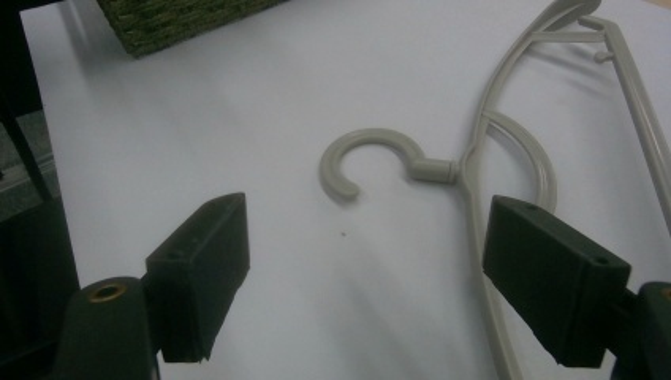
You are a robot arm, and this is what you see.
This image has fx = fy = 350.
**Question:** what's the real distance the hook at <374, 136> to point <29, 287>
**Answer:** About 26.4 centimeters.

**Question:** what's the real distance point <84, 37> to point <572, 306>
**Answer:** About 44.7 centimeters.

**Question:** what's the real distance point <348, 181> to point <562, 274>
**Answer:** About 14.6 centimeters.

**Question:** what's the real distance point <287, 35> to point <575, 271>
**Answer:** About 31.8 centimeters.

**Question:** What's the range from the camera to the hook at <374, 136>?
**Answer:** About 23.3 centimeters.

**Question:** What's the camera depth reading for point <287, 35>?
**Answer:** About 32.5 centimeters.

